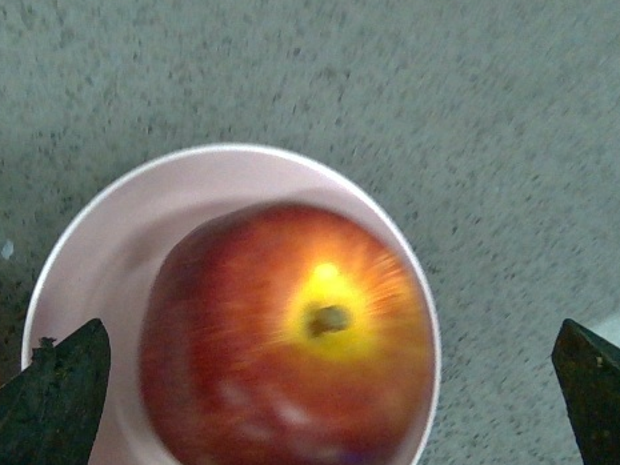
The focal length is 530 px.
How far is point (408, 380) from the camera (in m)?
0.127
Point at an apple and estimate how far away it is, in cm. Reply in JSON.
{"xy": [287, 355], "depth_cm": 11.6}
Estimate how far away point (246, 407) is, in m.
0.112
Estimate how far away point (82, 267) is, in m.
0.148
